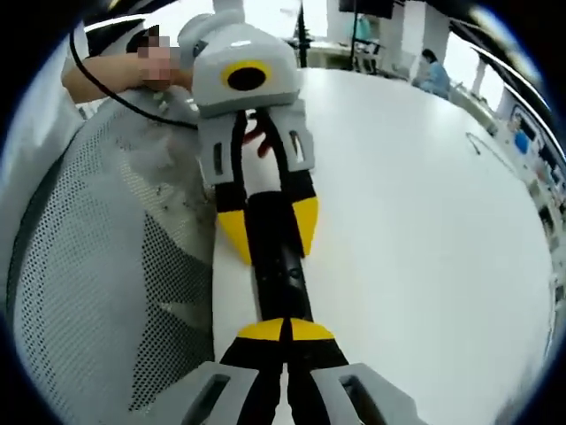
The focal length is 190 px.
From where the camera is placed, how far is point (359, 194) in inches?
7.64

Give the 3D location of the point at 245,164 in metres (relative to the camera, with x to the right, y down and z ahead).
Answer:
(-0.048, -0.080, 0.223)

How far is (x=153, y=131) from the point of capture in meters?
0.14

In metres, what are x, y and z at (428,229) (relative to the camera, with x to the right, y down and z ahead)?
(0.167, 0.002, 0.169)

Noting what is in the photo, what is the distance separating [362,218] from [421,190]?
0.11m

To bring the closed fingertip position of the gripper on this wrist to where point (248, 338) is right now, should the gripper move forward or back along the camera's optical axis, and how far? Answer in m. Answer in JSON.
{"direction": "back", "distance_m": 0.054}

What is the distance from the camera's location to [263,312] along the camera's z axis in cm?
12.9

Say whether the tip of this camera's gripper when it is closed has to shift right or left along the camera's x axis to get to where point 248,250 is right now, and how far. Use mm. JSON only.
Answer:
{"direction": "left", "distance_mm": 39}

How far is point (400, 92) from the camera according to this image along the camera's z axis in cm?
41.0

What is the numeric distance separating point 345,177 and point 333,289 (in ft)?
0.43

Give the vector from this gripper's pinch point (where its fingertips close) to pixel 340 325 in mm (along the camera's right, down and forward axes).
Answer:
(35, 24, 5)

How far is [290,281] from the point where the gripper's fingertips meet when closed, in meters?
0.02

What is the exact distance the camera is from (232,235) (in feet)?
0.45

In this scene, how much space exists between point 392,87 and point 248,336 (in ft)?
2.50

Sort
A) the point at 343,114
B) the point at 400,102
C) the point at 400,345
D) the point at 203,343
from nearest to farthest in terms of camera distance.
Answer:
the point at 400,345
the point at 203,343
the point at 343,114
the point at 400,102

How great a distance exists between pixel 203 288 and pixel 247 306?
0.05 metres

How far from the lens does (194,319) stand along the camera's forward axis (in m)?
0.14

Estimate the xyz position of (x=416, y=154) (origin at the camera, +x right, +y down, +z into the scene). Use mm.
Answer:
(220, -121, 234)

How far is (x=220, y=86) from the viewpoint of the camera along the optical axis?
0.284ft

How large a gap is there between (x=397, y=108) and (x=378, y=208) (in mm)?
353

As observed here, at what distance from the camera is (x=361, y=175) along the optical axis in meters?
0.21

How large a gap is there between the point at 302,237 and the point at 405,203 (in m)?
0.14

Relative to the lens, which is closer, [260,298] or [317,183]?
[260,298]

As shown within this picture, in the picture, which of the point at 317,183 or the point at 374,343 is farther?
the point at 317,183

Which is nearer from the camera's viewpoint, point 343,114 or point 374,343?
point 374,343

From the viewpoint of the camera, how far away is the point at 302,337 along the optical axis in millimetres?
79

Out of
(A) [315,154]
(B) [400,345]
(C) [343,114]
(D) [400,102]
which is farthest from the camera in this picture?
(D) [400,102]
